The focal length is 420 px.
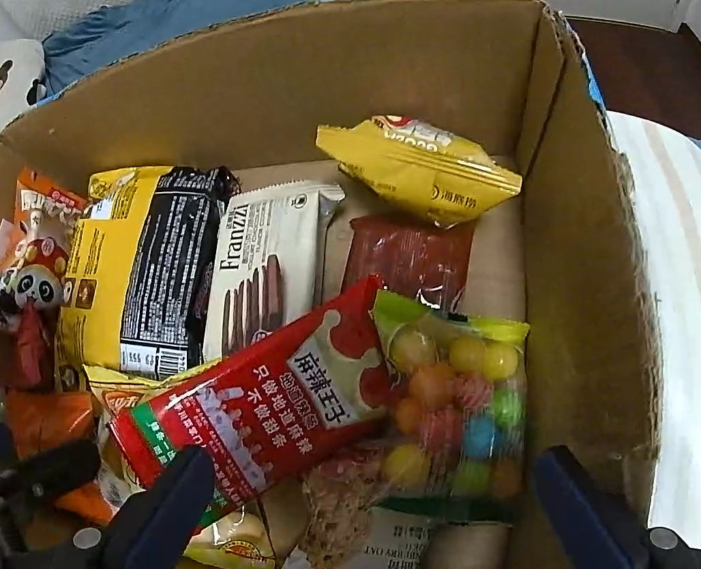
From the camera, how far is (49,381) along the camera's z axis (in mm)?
202

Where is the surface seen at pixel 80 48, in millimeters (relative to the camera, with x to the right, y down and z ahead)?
(-873, -790, 997)

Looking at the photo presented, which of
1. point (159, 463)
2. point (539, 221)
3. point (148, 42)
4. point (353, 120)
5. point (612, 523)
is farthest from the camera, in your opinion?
point (148, 42)

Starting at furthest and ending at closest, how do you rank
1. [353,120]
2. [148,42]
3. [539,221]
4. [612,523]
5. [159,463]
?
[148,42]
[353,120]
[539,221]
[159,463]
[612,523]

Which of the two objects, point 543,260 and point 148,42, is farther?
point 148,42

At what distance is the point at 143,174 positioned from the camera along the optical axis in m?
0.235

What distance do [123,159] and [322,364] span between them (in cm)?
19.1

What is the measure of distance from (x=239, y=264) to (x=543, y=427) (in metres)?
0.162

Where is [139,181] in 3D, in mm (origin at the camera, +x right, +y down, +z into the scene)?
(-127, -65, 228)

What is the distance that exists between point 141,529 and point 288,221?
15.5 centimetres

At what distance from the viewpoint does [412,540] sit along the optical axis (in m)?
0.142

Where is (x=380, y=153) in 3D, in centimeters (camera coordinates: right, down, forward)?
(1.2, -5.4, 16.8)

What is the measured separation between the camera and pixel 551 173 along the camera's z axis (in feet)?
0.513

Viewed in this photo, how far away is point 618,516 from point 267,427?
13.2cm

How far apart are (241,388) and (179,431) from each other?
0.032m

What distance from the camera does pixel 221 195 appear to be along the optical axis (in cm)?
23.4

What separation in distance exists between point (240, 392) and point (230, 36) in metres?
0.151

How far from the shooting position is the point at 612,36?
1228 millimetres

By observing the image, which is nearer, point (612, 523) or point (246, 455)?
point (612, 523)

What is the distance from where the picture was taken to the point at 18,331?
20.2cm

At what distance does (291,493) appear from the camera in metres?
0.191

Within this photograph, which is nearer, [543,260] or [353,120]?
[543,260]

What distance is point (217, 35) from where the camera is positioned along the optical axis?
0.153 meters
